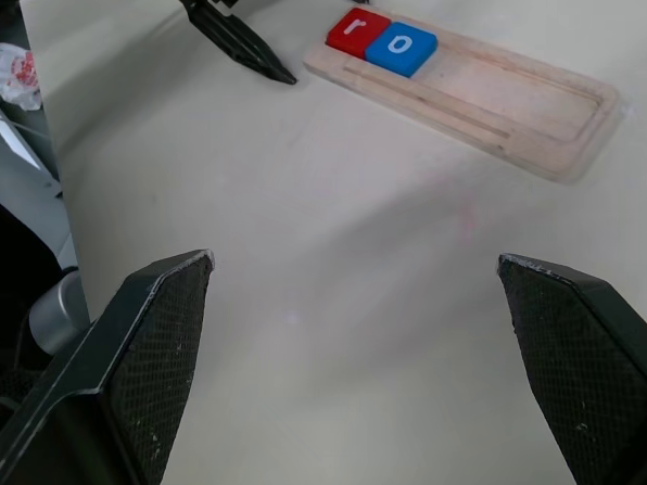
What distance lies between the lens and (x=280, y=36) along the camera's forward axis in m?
0.29

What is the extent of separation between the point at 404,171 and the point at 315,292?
0.08 metres

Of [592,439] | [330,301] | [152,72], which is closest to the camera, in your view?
[592,439]

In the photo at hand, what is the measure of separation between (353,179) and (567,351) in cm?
16.1

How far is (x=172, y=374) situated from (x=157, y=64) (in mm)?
300

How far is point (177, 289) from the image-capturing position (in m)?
0.08

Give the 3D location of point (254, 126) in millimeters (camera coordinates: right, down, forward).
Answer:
(-42, -71, 260)

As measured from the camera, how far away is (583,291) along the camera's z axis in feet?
0.24

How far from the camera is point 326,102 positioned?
0.25m

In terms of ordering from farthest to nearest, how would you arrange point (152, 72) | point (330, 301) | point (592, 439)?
point (152, 72) > point (330, 301) > point (592, 439)

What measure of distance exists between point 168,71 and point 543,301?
303 millimetres

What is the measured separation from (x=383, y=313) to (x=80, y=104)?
0.28 m

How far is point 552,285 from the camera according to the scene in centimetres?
7.9

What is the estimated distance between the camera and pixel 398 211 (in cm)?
20.9

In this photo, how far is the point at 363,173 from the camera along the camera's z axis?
0.736ft

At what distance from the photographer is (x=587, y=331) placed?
0.07 meters

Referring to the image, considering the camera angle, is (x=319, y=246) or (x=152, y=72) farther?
(x=152, y=72)

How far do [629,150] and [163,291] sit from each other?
20.5cm

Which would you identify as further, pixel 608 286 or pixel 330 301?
pixel 330 301

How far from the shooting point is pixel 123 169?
0.907ft

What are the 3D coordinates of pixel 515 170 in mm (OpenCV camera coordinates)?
(89, -33, 199)

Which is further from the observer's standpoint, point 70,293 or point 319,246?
point 70,293

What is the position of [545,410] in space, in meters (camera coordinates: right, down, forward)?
(0.043, 0.032, 0.082)
